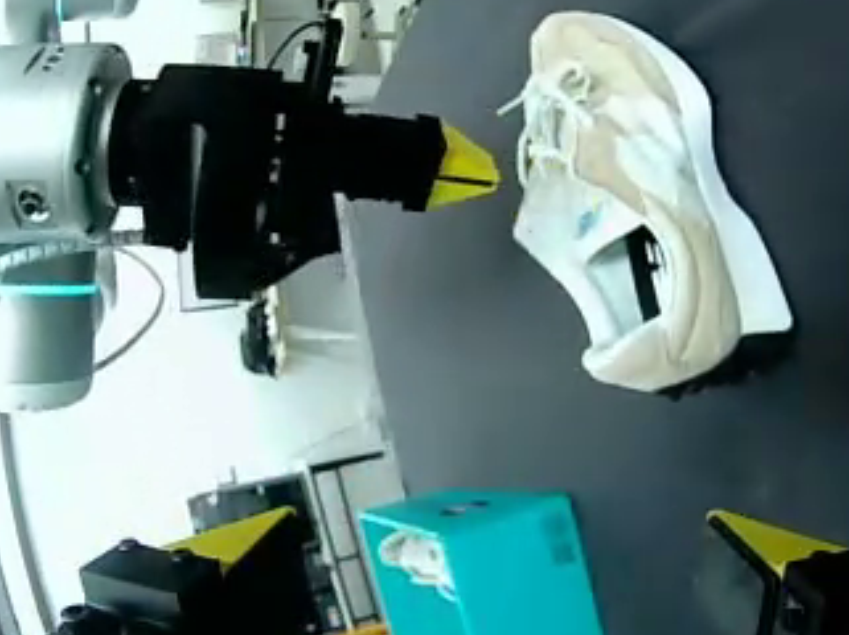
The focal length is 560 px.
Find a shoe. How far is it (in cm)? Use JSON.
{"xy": [654, 228], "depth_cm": 28.5}
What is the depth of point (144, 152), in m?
0.194
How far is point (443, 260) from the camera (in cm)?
72.3
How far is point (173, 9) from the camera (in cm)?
336.5
